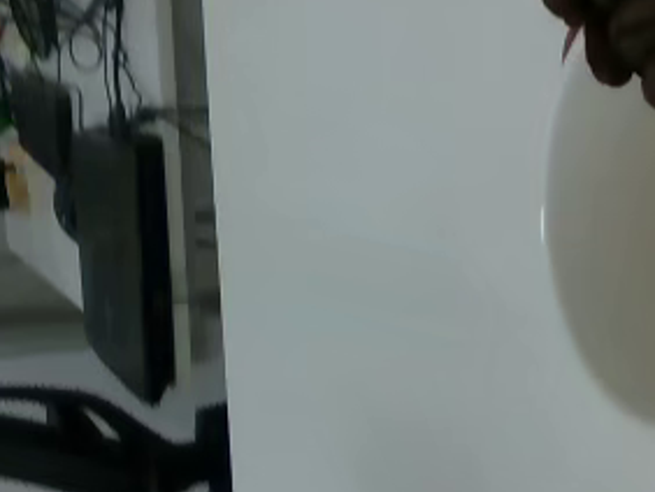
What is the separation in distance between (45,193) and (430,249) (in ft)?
5.299

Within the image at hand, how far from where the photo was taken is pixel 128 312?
137.7 cm

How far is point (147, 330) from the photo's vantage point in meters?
1.329

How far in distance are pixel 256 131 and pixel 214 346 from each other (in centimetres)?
60.2

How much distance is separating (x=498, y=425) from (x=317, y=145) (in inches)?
8.26

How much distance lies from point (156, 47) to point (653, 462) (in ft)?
3.128

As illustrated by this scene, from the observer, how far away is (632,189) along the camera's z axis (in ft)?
0.873

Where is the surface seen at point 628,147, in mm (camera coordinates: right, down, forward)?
(55, -18, 264)

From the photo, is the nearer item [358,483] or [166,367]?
[358,483]

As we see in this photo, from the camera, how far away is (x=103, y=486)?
7.167 ft

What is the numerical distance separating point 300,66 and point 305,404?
174 mm

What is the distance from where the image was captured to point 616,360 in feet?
0.853

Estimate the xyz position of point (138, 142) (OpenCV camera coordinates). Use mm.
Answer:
(-175, -95, 1311)

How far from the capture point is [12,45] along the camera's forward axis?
220.9cm

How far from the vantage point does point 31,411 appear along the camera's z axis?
7.759ft

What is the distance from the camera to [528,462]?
19.28 inches

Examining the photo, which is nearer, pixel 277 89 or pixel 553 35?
pixel 553 35

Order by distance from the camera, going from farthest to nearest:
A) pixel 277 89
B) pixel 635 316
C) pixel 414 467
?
1. pixel 277 89
2. pixel 414 467
3. pixel 635 316

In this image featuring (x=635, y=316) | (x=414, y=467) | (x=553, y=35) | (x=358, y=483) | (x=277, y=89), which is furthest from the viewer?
(x=277, y=89)

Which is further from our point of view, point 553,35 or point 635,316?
point 553,35

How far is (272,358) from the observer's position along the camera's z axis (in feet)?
2.550

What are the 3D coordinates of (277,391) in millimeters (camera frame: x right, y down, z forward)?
(-28, 80, 778)

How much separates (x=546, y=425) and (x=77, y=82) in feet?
4.228
